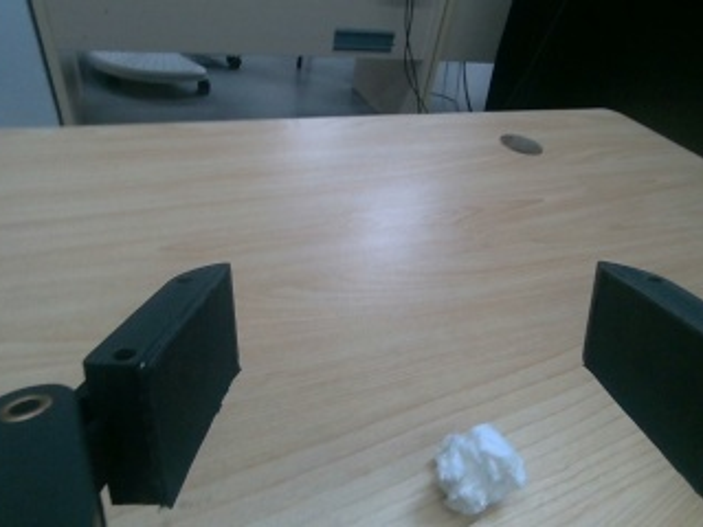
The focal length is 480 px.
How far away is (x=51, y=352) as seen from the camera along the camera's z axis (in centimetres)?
23.7

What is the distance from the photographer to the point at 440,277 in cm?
32.6

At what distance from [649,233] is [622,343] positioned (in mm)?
399

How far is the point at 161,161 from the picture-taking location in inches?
15.31

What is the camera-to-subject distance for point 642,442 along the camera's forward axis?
245 mm

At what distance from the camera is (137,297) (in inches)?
10.72

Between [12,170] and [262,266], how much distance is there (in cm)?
20.7

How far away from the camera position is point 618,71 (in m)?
1.26

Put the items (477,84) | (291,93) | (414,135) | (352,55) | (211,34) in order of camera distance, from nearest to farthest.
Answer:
1. (414,135)
2. (211,34)
3. (352,55)
4. (477,84)
5. (291,93)

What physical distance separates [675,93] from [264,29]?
1.12 metres

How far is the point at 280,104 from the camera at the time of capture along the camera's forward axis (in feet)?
6.51

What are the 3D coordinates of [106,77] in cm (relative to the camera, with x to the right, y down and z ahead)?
(-96.2, -73.1, 188.9)

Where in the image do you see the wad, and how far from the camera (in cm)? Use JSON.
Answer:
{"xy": [480, 468], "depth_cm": 19.6}

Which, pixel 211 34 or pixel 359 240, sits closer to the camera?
pixel 359 240

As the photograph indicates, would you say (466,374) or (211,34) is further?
(211,34)

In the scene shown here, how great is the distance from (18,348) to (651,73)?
4.650 feet

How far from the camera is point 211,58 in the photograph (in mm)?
2251

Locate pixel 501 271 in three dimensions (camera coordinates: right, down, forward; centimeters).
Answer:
(10.9, 0.6, 34.2)
